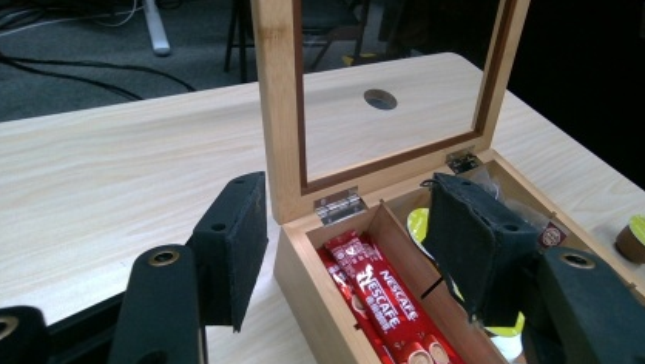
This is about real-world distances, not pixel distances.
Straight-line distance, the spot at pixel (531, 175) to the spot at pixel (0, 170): 57.4 cm.
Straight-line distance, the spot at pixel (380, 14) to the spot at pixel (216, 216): 18.0 cm.
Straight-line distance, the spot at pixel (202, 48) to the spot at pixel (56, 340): 177.3 cm.
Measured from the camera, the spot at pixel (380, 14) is 20.7 cm away.
